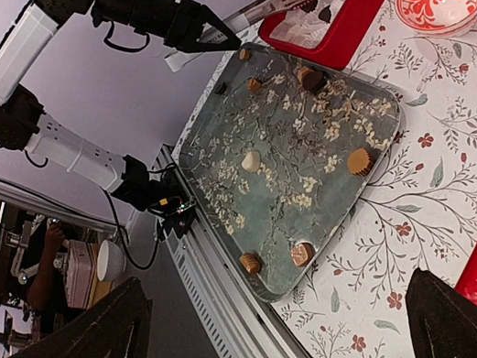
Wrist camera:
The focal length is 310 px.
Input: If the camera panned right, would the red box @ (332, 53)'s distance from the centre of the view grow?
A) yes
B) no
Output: B
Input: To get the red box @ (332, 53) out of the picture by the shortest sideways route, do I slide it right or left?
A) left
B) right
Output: B
